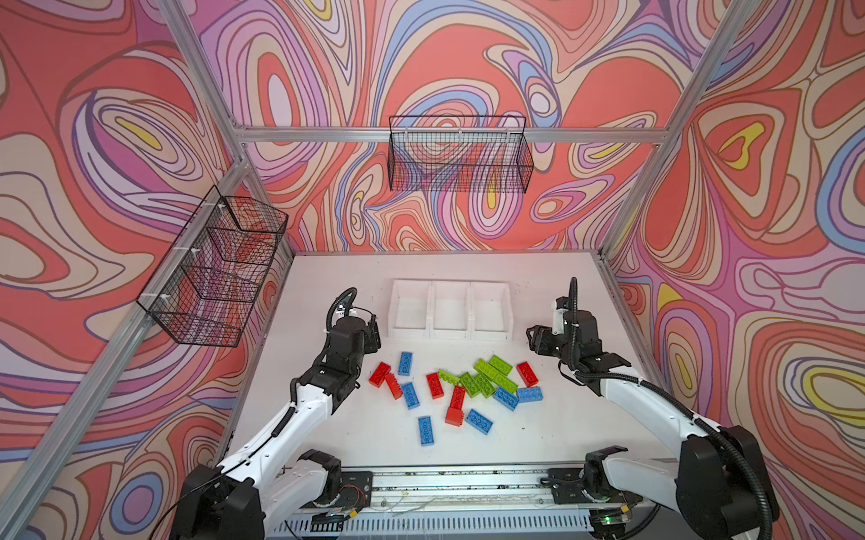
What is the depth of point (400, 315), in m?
1.059
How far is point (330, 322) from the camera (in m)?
0.618
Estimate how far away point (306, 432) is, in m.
0.525
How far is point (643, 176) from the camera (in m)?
1.032
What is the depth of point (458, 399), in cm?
87.0
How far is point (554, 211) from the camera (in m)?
1.166
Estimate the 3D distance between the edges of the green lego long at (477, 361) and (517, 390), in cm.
13.1
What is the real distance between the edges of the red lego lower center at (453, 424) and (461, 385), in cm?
10.2
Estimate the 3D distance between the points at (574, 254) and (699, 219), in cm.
46.4
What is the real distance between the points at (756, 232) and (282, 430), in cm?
96.4
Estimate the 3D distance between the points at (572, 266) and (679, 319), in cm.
42.6
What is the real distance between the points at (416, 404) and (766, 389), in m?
0.749
